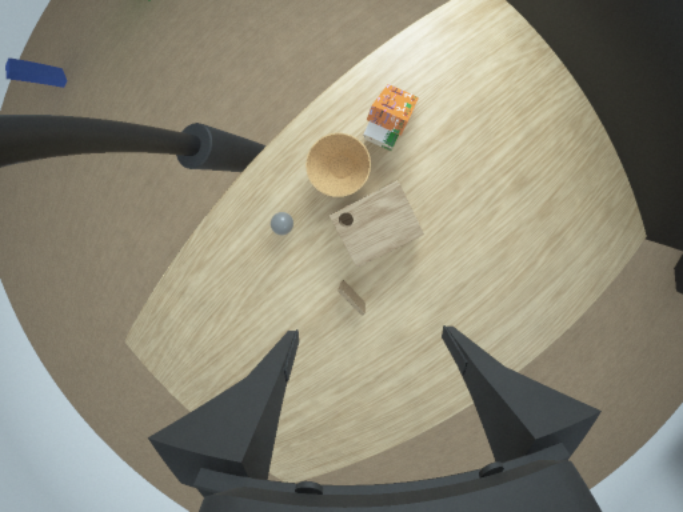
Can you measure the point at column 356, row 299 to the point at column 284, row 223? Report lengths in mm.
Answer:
Approximately 176 millimeters
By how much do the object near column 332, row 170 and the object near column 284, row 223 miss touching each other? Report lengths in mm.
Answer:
Approximately 72 millimeters
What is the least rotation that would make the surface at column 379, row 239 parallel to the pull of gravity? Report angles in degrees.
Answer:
Approximately 90 degrees
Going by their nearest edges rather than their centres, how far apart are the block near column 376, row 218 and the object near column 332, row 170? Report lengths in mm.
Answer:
Approximately 13 millimeters
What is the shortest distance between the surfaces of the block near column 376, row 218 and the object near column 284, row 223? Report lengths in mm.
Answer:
Approximately 68 millimeters
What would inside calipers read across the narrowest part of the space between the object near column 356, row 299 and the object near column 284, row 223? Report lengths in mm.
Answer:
Approximately 124 millimeters
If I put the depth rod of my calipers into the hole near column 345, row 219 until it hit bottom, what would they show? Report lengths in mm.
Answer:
Approximately 23 millimeters
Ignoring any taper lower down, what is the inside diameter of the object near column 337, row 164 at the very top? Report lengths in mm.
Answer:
Approximately 93 millimeters
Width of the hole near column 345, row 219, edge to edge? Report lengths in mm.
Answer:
Approximately 22 millimeters
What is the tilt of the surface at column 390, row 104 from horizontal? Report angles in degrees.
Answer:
Approximately 44 degrees
